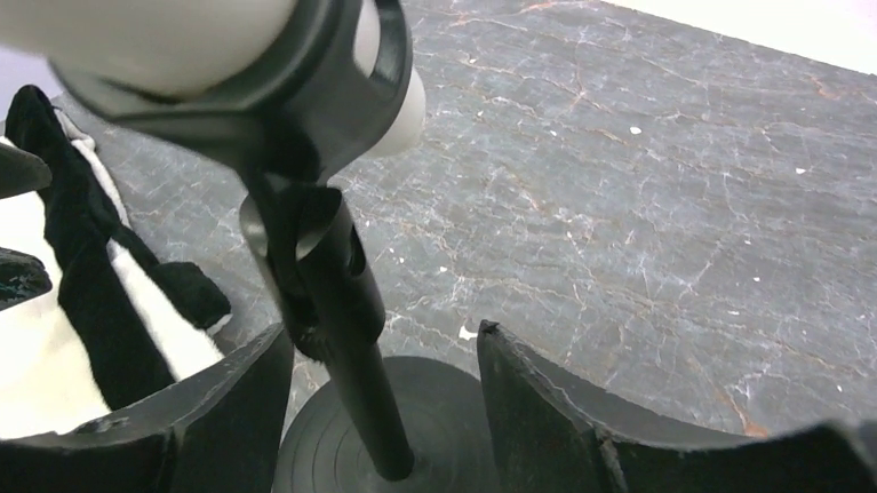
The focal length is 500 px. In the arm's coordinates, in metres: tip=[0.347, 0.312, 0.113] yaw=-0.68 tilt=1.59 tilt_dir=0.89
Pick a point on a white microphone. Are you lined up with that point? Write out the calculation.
White microphone: pixel (168, 46)
Going straight down, the gripper lands at: (408, 439)
Gap right in the picture ≈ -0.013 m
Gap up in the picture ≈ -0.026 m, ignoring height (the point only appears above the landing spot because of the viewpoint)
Picture right, in the arm's axes = (cos(yaw), sin(yaw)) = (cos(-0.68), sin(-0.68)) = (0.778, -0.629)
Picture up, in the arm's axes = (-sin(yaw), cos(yaw)) = (0.629, 0.778)
Move = gap right × picture right + gap up × picture up = -0.013 × (0.778, -0.629) + (-0.026) × (0.629, 0.778) = (-0.026, -0.012) m
New position = tip + move = (0.347, 0.312) + (-0.026, -0.012) = (0.321, 0.300) m
Length of the move = √((-0.026)² + (-0.012)²) = 0.029 m
Lined up (within 0.02 m)? 0.029 ≥ 0.02, so no
